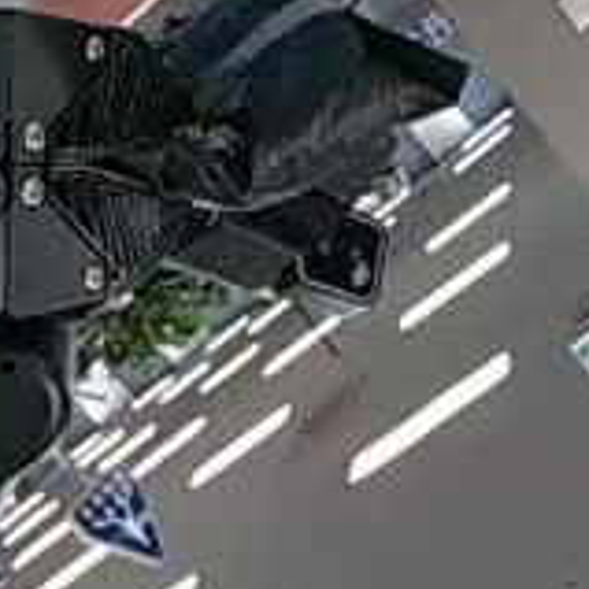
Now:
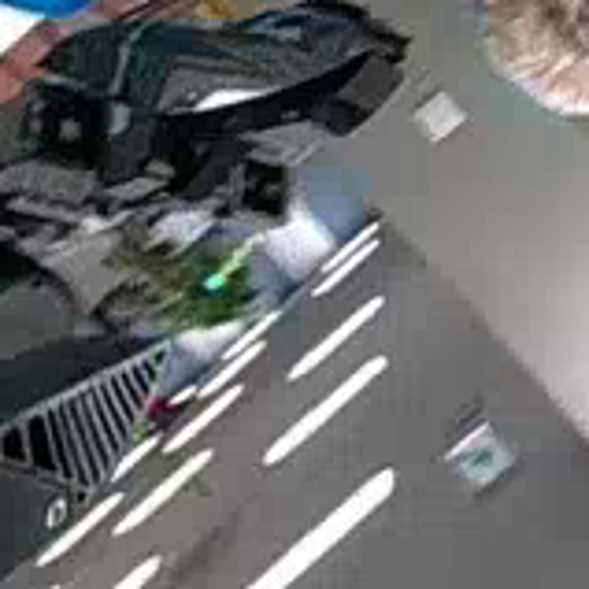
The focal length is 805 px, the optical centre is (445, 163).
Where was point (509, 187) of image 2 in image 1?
out of view
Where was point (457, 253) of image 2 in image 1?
out of view
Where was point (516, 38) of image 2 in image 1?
out of view
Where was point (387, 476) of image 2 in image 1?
[503, 359]
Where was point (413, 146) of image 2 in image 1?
[555, 33]
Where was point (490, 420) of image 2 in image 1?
out of view
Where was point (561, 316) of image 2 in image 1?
out of view
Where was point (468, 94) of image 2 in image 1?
out of view
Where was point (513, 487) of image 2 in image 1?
out of view
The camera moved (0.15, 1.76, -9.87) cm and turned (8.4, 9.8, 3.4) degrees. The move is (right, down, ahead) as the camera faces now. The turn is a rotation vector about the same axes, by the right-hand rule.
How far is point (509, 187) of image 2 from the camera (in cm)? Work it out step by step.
Match in image 1: out of view, so can't triangulate
Estimated depth ~ 261.9 cm
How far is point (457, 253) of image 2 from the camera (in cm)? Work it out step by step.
Match in image 1: out of view, so can't triangulate
Estimated depth ~ 260.6 cm
